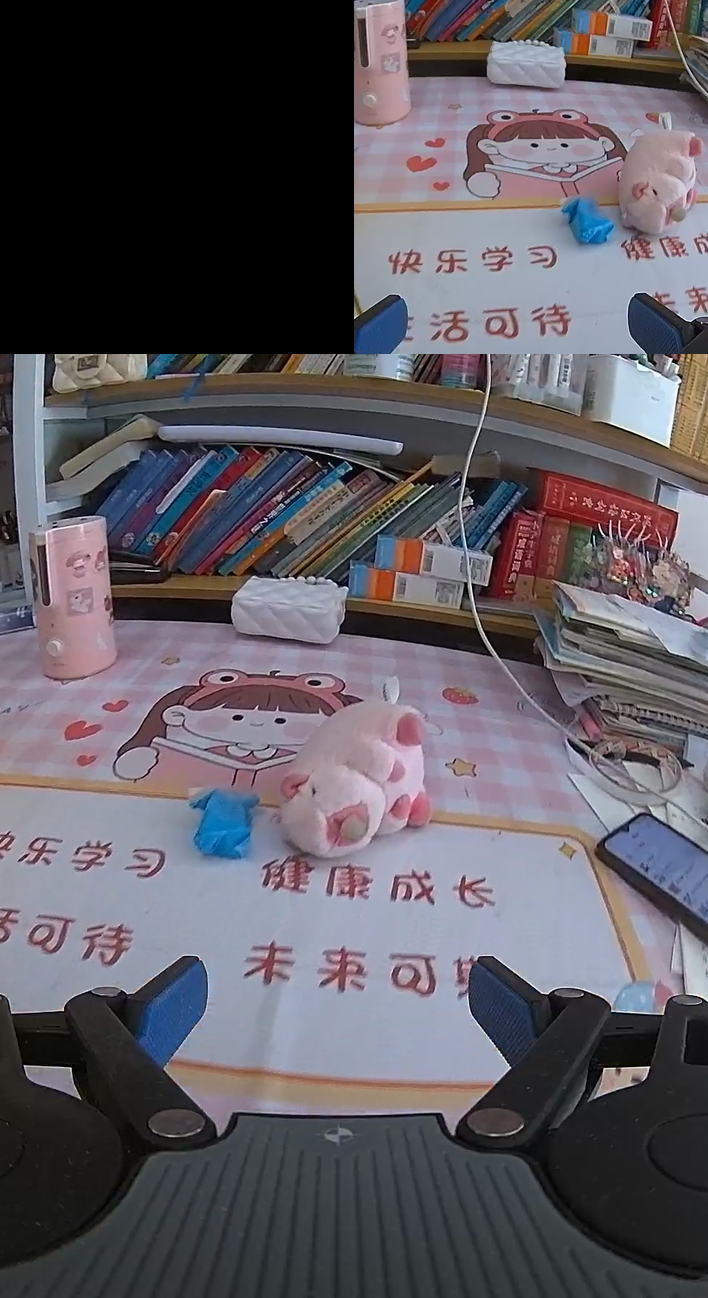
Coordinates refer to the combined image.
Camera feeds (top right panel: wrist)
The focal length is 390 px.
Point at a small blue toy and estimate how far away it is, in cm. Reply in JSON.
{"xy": [586, 224], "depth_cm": 31.8}
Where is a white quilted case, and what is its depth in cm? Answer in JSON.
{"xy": [526, 70], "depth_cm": 57.7}
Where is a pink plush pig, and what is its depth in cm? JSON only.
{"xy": [661, 182], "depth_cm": 31.8}
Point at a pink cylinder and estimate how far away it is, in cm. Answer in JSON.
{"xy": [377, 75], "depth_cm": 44.1}
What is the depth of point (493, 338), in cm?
25.0
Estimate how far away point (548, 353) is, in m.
0.24
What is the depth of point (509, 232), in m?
0.34
